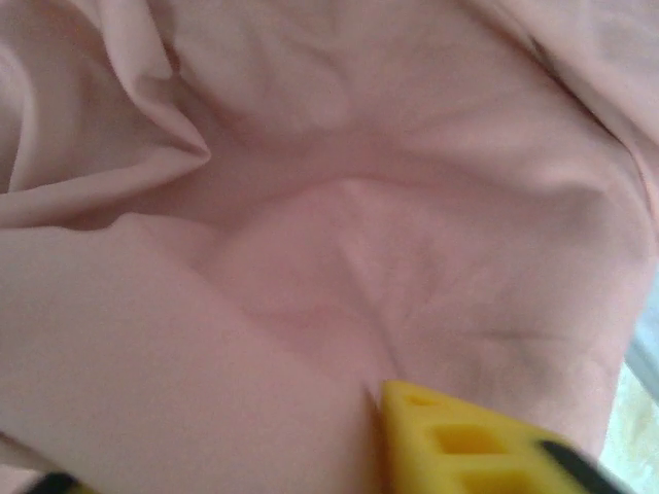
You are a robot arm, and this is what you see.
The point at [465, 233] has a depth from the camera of 0.126 meters.
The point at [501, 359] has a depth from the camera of 0.111 meters.
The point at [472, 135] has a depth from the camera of 0.126 meters.
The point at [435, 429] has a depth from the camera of 0.069 meters.
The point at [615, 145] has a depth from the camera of 0.117 meters.
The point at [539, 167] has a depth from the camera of 0.121 meters.
